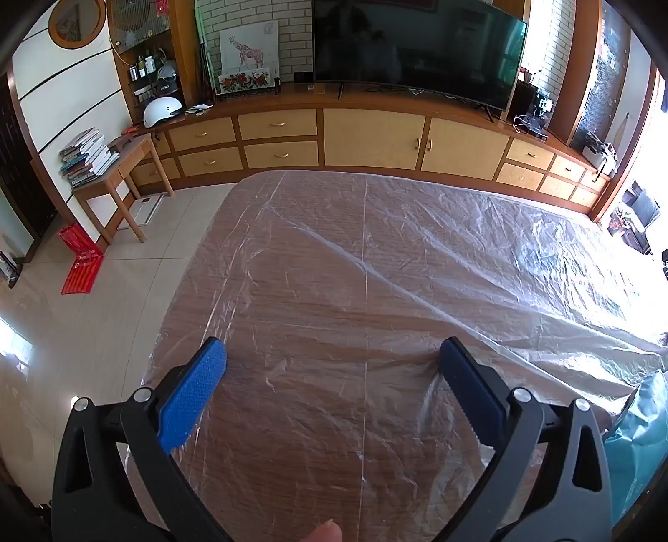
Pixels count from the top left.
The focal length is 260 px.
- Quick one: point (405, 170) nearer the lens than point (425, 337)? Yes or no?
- No
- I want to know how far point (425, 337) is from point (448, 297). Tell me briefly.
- The distance from point (425, 337) to point (448, 297) is 0.027m.
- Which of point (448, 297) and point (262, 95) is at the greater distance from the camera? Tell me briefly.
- For point (448, 297) versus point (262, 95), the deeper object is point (262, 95).
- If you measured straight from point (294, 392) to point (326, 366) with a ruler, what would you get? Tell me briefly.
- distance from point (294, 392) to point (326, 366) is roughly 0.018m
